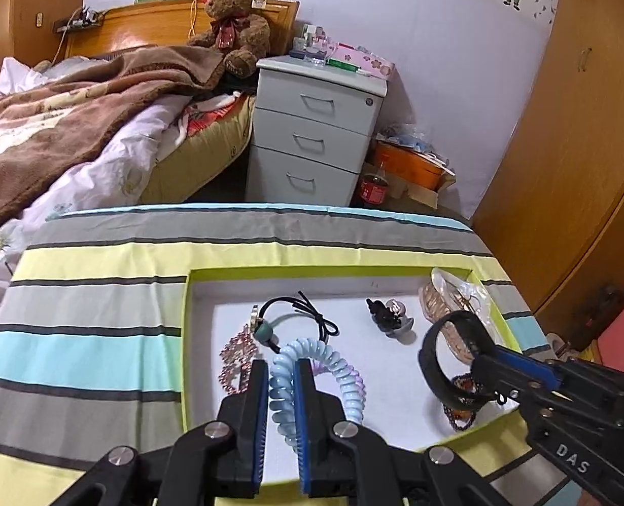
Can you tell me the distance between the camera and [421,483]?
0.059 meters

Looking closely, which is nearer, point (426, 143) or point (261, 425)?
point (261, 425)

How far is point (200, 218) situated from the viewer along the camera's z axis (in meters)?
0.308

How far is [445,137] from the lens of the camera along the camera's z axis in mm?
1255

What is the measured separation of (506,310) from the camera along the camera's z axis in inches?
12.51

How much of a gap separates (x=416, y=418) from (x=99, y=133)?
74.9cm

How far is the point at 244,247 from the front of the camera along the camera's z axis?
0.289 metres

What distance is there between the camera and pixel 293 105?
0.902 m

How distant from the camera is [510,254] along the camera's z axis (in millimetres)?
954

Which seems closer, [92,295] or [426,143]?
[92,295]

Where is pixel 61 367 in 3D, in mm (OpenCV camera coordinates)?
(-176, 77, 156)

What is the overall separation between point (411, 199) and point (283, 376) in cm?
117.5

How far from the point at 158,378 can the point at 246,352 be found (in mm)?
64

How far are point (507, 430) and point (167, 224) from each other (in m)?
0.378

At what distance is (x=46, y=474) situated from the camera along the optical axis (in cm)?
9.9

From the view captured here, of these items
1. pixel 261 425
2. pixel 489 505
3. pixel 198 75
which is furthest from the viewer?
pixel 198 75

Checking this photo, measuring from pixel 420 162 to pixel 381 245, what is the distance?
95.1 cm

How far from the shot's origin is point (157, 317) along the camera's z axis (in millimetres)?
209

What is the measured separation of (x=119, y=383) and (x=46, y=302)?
10.9 centimetres

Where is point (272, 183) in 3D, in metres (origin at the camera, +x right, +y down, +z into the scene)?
(-0.138, -0.250, 1.093)

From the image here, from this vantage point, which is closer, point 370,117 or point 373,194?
point 370,117

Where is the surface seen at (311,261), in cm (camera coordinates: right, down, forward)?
(-0.1, 0.8, 29.8)

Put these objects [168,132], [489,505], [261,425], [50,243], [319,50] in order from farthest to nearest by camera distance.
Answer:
1. [319,50]
2. [168,132]
3. [50,243]
4. [261,425]
5. [489,505]
